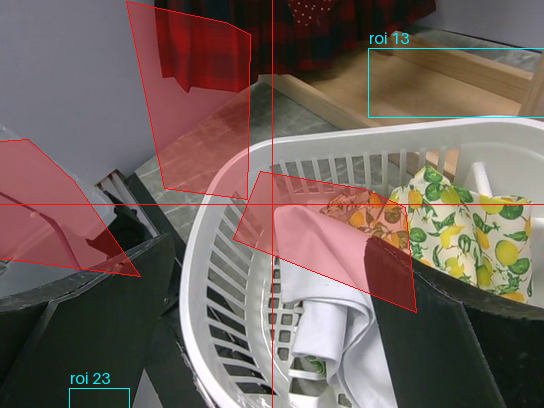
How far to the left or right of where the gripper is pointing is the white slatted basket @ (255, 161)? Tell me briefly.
About 2.8cm left, I think.

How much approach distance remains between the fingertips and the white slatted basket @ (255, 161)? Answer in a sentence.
I'd say 24.3cm.

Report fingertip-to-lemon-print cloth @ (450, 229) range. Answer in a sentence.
It measures 27.3cm.

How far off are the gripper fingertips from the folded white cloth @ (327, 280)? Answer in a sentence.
I'd put it at 23.4cm.

